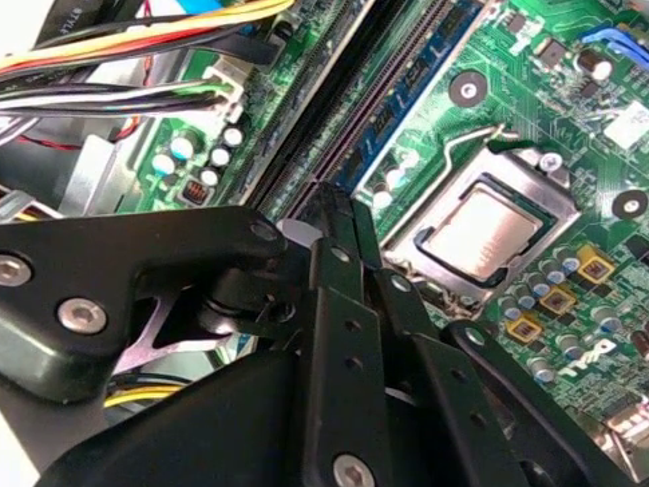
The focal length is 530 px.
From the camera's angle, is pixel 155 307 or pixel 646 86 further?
pixel 646 86

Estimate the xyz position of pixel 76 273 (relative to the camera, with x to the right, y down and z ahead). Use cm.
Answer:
(-3.9, 0.5, 8.1)

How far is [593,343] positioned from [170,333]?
19.1 cm

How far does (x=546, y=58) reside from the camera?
165 millimetres

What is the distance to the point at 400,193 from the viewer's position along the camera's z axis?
7.60 inches

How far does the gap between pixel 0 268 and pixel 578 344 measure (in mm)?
222

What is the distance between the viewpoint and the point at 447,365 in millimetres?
99

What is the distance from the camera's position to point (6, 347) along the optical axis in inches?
2.71

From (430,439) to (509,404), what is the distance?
32mm

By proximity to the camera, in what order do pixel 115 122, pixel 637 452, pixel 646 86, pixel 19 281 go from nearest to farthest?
pixel 19 281 → pixel 646 86 → pixel 115 122 → pixel 637 452

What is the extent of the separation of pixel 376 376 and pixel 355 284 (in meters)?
0.034

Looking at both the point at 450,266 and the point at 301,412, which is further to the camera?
the point at 450,266

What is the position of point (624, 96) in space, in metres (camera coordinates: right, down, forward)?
(0.095, -0.046, 0.172)

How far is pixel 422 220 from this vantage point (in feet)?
0.640

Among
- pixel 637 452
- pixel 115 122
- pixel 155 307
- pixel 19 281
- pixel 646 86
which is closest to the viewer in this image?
pixel 19 281

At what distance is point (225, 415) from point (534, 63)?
14.6 cm

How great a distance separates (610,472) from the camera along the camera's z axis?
0.097 metres

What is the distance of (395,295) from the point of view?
0.419 ft

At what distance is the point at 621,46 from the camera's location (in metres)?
0.148

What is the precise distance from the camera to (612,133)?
0.586 feet

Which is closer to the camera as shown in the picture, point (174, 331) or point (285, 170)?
point (174, 331)

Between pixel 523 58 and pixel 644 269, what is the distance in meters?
0.100

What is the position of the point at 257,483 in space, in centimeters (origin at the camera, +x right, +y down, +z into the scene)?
(-0.8, 3.0, 6.6)
